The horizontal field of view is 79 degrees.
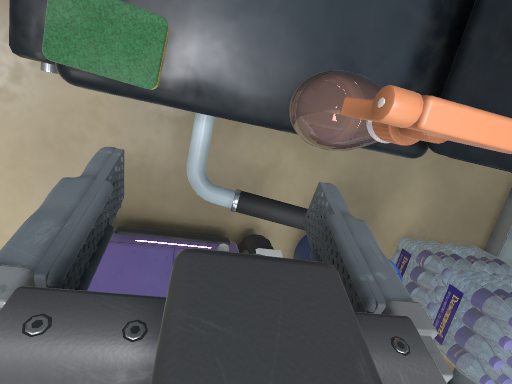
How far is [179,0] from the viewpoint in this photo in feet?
0.980

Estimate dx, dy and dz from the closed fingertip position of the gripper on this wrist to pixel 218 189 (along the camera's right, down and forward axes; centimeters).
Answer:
(-3.9, -0.2, 30.3)

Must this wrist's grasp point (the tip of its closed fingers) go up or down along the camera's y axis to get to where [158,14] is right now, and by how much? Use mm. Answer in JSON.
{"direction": "up", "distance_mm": 156}

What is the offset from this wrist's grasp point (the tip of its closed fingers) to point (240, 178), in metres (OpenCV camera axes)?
(-0.031, -0.041, 0.797)

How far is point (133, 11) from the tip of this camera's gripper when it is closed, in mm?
210

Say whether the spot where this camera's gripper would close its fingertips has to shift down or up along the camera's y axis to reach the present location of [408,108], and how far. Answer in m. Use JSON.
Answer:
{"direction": "up", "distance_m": 0.037}

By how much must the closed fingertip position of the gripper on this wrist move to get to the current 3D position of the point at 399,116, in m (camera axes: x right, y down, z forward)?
(0.083, -0.034, -0.014)

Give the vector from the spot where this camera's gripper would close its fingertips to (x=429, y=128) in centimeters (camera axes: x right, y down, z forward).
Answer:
(9.9, -2.9, -1.1)

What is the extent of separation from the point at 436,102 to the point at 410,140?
0.081 meters

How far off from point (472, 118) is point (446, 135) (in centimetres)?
1.4

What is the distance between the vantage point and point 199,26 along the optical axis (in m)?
0.309

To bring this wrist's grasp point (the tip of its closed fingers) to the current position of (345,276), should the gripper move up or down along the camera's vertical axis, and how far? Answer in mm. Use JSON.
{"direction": "down", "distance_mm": 34}

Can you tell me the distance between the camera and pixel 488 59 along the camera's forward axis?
0.318m

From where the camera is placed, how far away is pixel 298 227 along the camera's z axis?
468mm

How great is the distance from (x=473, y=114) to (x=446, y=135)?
0.049 feet

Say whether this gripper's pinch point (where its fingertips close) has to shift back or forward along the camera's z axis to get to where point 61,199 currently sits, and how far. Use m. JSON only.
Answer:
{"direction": "back", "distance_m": 0.055}

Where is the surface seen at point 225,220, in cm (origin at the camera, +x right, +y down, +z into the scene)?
(-9.8, 9.1, 98.5)

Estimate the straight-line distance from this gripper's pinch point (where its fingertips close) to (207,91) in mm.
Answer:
205

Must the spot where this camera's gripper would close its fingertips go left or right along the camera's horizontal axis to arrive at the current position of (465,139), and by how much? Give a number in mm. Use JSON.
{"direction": "right", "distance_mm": 121}

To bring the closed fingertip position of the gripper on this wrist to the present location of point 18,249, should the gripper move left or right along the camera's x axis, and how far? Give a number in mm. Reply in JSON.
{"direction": "left", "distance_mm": 47}
